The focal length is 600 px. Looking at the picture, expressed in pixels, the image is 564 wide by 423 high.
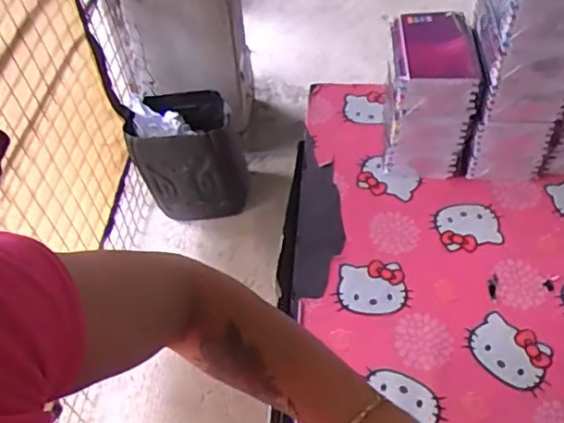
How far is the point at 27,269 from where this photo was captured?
30.5 centimetres

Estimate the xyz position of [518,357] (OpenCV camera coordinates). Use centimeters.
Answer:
(25.7, 16.0, 64.9)

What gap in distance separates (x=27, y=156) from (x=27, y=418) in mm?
1132

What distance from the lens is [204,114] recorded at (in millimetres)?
1856

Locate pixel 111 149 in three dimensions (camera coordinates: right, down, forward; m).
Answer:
(-0.495, -0.181, 1.730)

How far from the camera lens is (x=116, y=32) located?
1.759 m

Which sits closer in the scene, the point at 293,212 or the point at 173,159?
the point at 293,212

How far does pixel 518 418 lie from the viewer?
0.607m

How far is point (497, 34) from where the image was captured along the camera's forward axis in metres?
0.643

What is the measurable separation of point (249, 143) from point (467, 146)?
145.1 cm

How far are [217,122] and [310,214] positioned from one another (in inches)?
44.25

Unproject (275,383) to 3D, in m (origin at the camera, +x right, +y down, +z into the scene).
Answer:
(-0.005, 0.130, 0.448)

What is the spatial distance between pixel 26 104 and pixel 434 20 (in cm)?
88.8

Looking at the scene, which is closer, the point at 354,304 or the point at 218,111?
the point at 354,304

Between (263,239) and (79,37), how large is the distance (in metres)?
0.871

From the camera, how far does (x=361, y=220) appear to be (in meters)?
0.776

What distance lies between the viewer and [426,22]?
2.491ft

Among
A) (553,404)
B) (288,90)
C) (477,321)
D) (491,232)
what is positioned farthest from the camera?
(288,90)

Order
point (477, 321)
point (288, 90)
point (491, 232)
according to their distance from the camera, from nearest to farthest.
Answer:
point (477, 321)
point (491, 232)
point (288, 90)

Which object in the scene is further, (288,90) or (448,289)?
(288,90)

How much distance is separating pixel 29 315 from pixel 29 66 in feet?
3.676

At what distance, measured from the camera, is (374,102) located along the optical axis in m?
0.930

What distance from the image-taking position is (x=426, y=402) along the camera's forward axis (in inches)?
24.59
